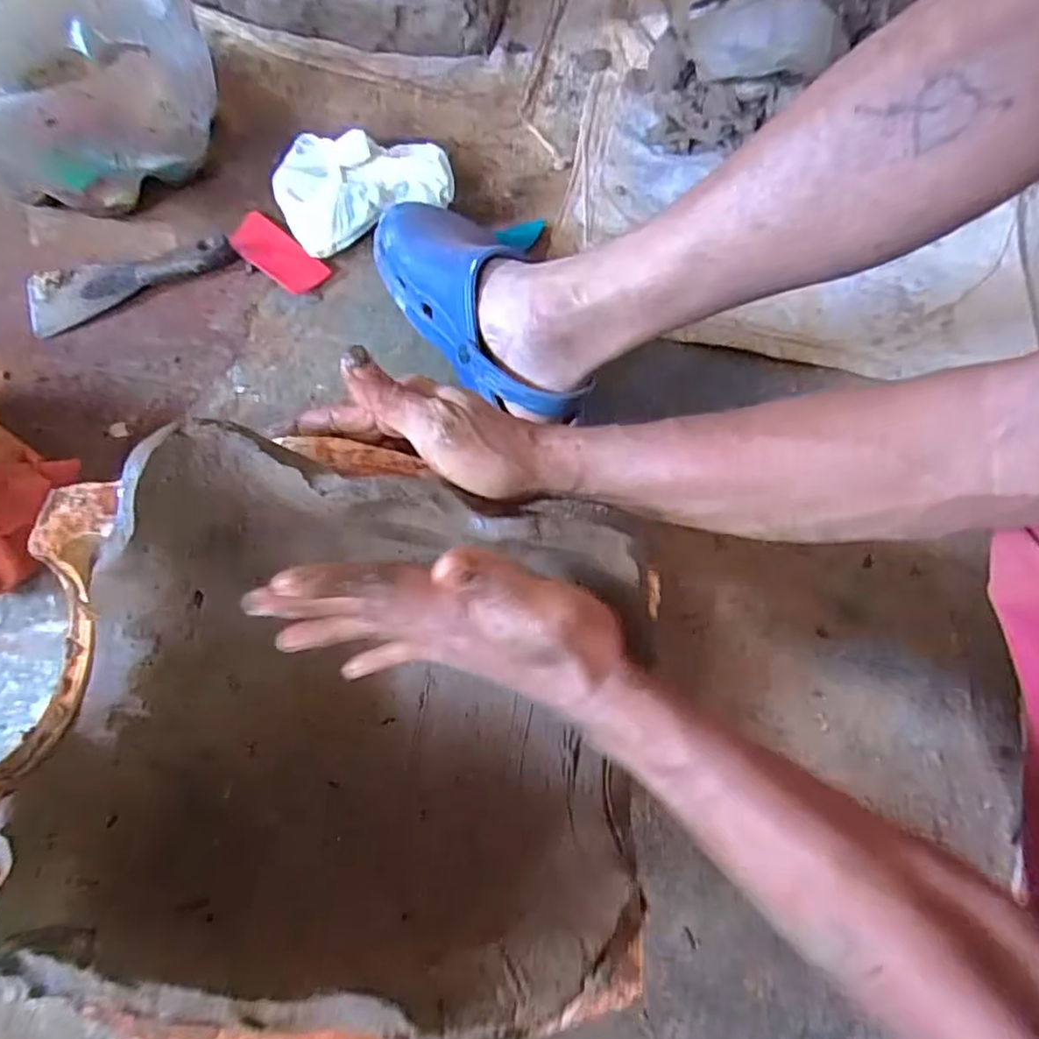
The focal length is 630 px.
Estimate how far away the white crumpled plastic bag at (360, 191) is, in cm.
60.3
